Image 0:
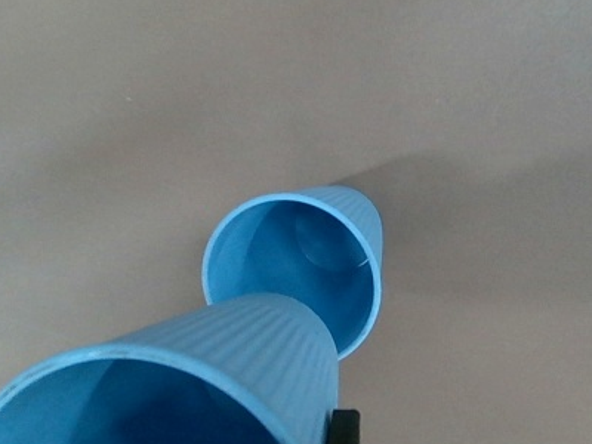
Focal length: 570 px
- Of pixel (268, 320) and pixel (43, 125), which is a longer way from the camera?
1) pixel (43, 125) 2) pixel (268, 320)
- 1
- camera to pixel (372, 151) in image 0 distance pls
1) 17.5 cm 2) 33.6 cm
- 2
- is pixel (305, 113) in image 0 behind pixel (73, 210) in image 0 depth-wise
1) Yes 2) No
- 2
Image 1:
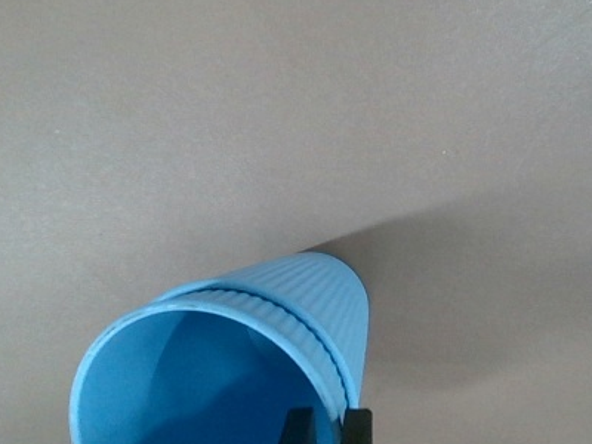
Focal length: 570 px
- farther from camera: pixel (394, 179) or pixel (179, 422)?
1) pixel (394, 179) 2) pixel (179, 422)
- 1
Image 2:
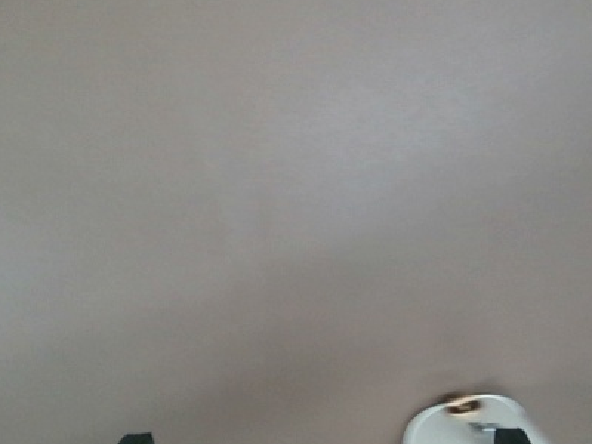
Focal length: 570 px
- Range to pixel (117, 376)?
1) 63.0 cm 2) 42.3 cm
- 1
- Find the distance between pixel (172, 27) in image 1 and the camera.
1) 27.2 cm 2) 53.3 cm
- 1
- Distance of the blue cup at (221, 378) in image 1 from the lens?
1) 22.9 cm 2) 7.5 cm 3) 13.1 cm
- 1
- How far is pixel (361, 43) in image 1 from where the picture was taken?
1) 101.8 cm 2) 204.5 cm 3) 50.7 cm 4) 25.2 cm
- 4
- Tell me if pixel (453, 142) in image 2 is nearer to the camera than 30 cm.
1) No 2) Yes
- 1
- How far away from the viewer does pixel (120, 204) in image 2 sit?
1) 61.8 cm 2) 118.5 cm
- 1
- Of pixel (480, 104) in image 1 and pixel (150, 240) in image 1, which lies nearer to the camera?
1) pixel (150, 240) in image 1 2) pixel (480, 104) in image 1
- 2
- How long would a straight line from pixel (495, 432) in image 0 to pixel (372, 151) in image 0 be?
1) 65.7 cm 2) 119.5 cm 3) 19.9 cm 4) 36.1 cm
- 3
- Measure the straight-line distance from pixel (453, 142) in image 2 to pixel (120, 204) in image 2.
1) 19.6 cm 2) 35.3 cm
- 2
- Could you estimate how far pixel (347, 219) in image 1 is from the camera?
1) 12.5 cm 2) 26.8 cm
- 2
